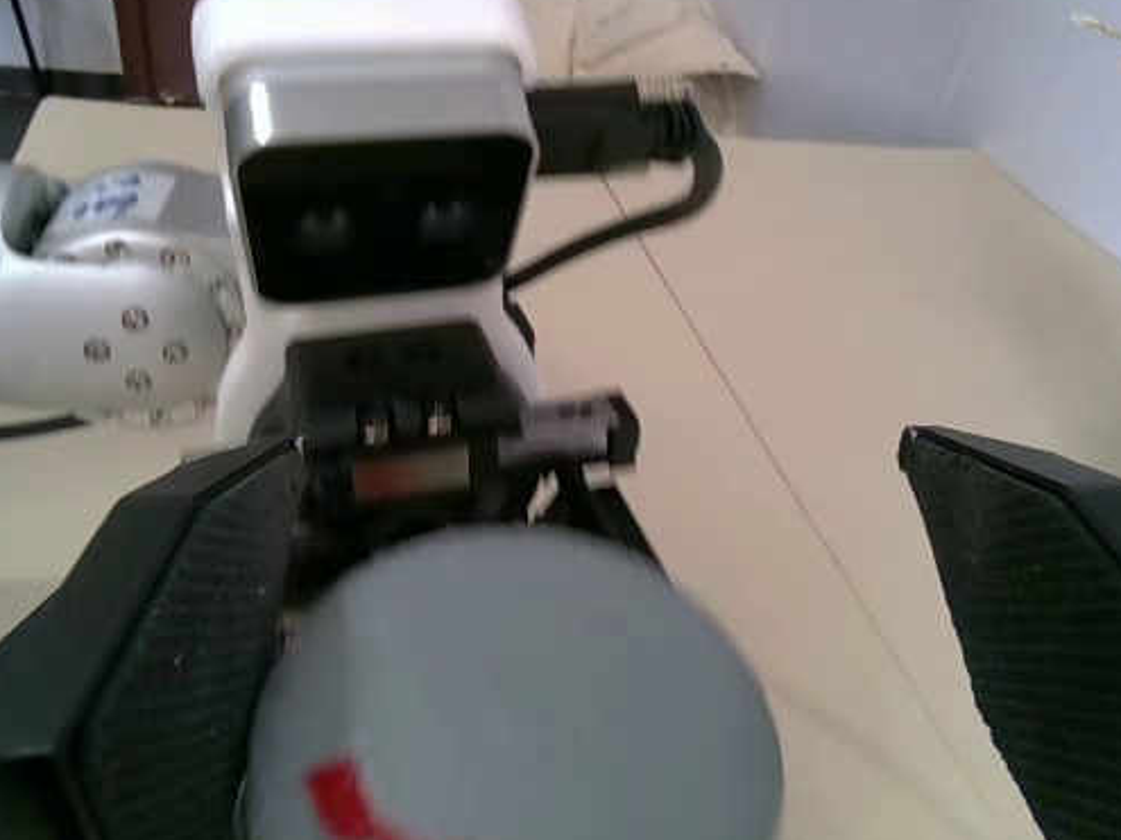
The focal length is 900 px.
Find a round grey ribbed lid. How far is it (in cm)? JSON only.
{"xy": [506, 732], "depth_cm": 8.1}
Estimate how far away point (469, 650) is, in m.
0.085
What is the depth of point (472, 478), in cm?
14.9
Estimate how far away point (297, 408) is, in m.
0.142
